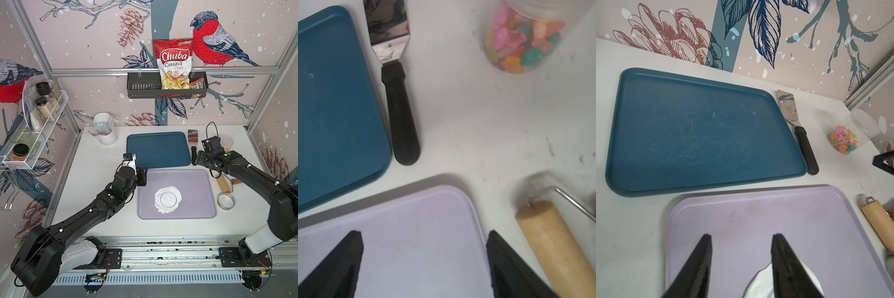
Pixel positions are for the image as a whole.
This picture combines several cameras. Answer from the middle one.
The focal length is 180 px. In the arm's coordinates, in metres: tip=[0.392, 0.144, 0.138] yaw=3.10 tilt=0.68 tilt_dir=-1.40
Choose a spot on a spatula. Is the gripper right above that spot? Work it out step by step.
Spatula: pixel (401, 114)
Where the gripper would land: (440, 205)
Gap right in the image ≈ -0.046 m
Gap up in the image ≈ 0.104 m
Image right, in the arm's axes = (cos(yaw), sin(yaw)) = (cos(3.10), sin(3.10)) = (-0.999, 0.042)
Image up, in the arm's axes = (-sin(yaw), cos(yaw)) = (-0.042, -0.999)
Move = gap right · image right + gap up · image up = -0.046 · (-0.999, 0.042) + 0.104 · (-0.042, -0.999) = (0.042, -0.106) m
Goal = tip + move = (0.392, 0.144) + (0.042, -0.106) = (0.434, 0.038) m
Length of the move = √(0.042² + (-0.106)²) = 0.114 m
Lined up (within 0.02 m)? 0.114 ≥ 0.02, so no
